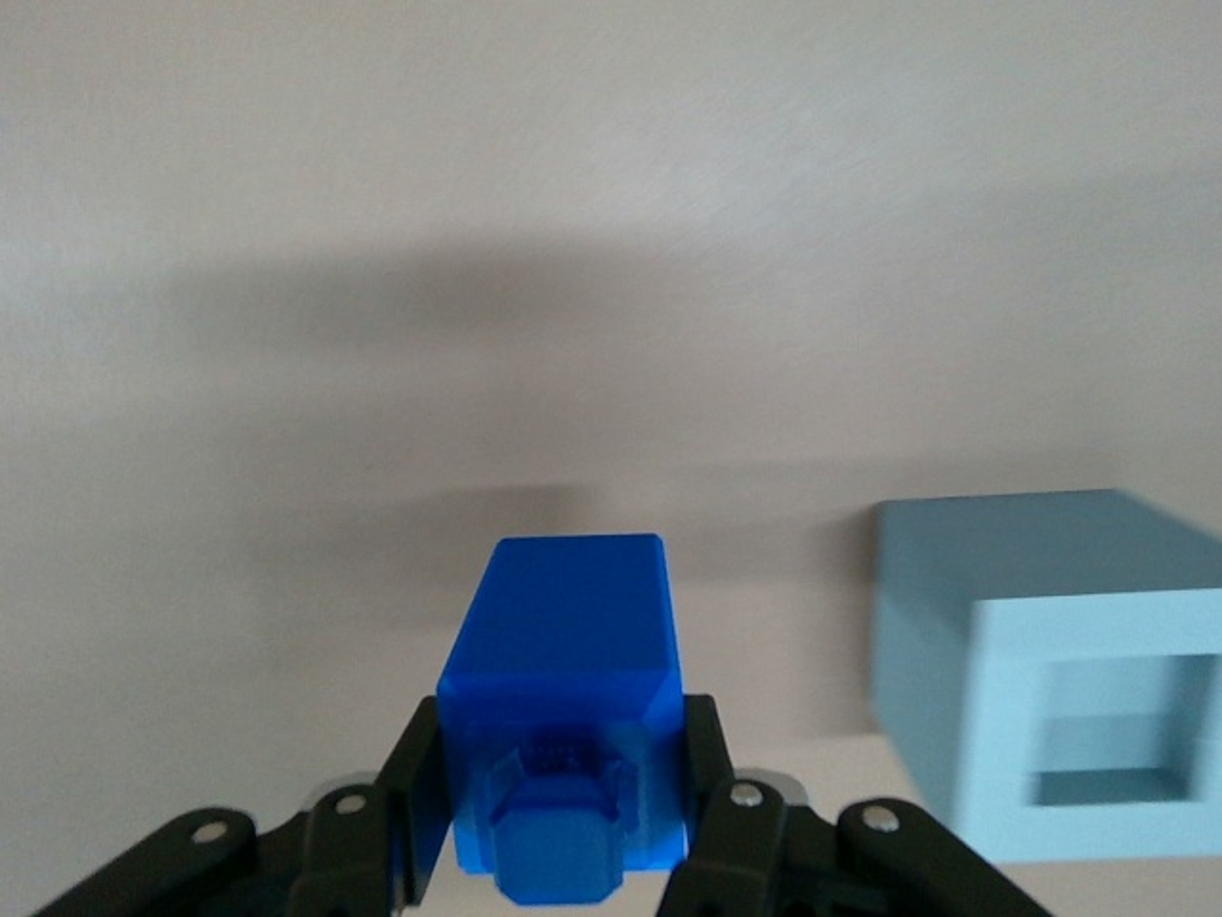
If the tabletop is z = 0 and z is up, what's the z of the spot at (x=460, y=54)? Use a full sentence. Relative to the tabletop, the height of the spot at (x=460, y=54) is 0.0 cm.
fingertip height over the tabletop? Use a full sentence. To bring its tips level with the tabletop, the hand must descend 12.5 cm.
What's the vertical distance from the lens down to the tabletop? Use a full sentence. The lens's height over the tabletop is 25.8 cm.
